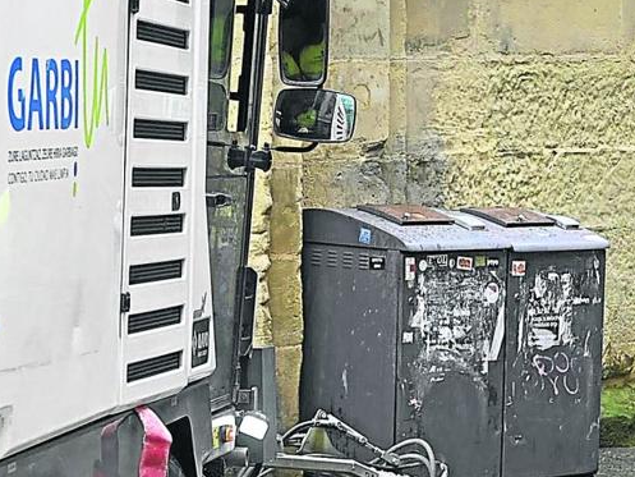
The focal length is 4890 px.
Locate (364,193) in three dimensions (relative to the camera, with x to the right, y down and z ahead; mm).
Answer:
(236, -223, 24453)

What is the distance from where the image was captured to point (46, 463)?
35.6ft

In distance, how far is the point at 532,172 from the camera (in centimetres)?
2618

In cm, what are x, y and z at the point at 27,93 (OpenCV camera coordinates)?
(-60, -30, 1010)

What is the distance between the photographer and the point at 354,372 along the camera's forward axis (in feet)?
75.5

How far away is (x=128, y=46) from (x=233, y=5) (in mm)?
2756

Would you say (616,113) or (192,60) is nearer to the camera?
(192,60)

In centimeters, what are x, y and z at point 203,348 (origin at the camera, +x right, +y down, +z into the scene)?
(-32, 31, 1365)

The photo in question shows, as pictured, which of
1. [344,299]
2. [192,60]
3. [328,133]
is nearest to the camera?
[192,60]

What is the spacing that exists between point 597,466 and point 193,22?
11.3 meters

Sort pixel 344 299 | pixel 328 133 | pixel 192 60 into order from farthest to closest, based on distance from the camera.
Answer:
pixel 344 299 → pixel 328 133 → pixel 192 60

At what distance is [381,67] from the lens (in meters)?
24.4

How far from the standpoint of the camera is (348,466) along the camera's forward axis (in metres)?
16.8

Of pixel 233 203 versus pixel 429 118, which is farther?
pixel 429 118

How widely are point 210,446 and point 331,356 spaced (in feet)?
29.2

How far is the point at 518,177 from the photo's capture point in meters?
26.1

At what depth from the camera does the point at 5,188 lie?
32.4 feet

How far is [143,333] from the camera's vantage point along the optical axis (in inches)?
484

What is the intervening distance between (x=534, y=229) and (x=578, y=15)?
9.82 feet

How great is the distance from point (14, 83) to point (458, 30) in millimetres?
15672

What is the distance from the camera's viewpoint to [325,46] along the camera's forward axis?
15842 mm

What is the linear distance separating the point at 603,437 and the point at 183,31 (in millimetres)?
13878

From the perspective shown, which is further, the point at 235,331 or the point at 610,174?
the point at 610,174
